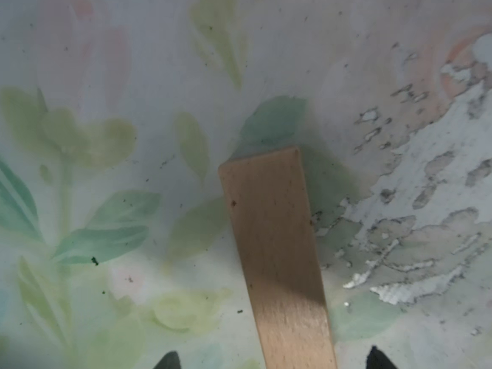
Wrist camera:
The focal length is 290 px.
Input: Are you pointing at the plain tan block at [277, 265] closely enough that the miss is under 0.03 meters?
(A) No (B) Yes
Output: B
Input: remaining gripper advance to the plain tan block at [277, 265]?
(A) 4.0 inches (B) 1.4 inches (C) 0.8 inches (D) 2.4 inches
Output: C
